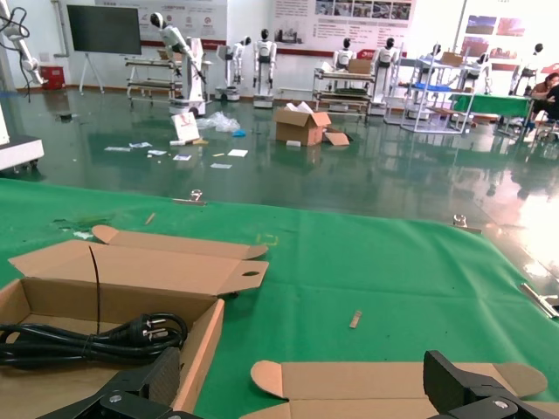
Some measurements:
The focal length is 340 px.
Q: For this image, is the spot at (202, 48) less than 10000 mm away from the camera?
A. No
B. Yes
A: B.
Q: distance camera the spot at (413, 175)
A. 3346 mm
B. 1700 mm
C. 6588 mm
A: A.
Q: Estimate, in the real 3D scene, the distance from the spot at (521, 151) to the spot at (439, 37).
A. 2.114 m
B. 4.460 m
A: A.
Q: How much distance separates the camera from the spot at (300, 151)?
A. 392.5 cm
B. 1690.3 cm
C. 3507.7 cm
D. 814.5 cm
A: A.
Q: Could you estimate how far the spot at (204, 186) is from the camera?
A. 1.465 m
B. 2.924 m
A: B.
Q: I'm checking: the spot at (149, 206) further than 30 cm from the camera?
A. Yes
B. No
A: A.
